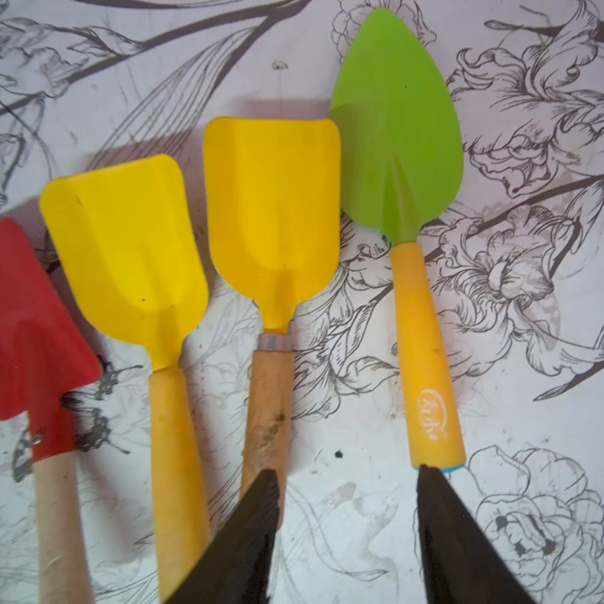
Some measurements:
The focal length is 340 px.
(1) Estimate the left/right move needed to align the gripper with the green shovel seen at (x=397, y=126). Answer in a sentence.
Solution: The left/right gap between the gripper fingers and the green shovel seen at (x=397, y=126) measures 0.024 m to the right.
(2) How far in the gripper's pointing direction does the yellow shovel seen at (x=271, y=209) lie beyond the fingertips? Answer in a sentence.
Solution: Projected onto the approach axis, the distance from the fingertips to the yellow shovel seen at (x=271, y=209) comes to 0.118 m.
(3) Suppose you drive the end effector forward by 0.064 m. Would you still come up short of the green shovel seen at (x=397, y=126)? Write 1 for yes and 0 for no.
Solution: 1
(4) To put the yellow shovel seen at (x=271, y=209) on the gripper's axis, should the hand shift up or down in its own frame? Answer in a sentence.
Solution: In gripper coordinates, pointing straight at the yellow shovel seen at (x=271, y=209) requires the gripper to move up.
